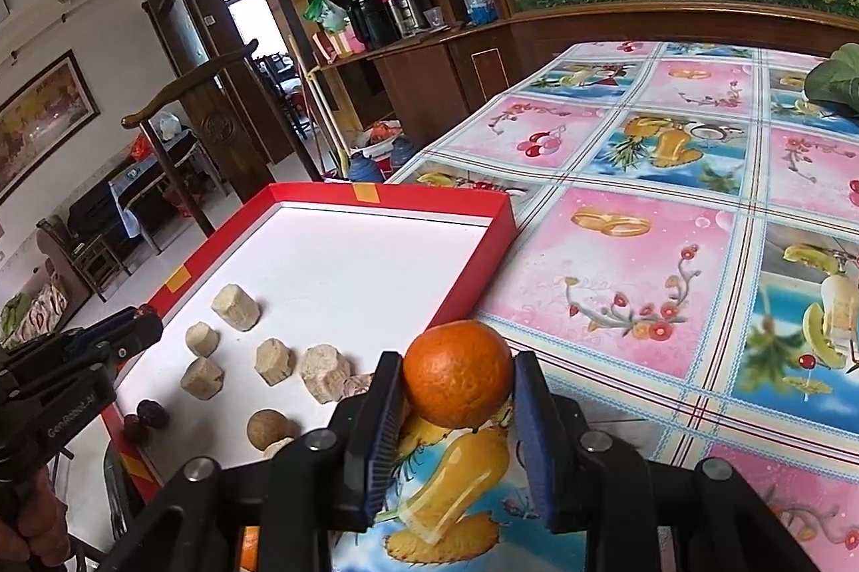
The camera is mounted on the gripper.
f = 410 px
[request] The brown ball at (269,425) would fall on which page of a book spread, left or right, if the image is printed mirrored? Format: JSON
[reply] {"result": "right"}
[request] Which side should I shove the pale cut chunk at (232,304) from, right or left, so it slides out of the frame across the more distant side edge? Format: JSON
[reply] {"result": "left"}
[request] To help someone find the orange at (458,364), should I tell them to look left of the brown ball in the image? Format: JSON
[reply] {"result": "no"}
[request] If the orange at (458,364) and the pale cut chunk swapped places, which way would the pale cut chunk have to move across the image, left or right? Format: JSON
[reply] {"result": "right"}
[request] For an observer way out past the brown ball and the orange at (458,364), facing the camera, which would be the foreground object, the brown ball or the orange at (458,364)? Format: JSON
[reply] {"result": "the brown ball"}
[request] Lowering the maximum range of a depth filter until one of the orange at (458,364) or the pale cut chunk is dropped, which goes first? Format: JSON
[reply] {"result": "the pale cut chunk"}
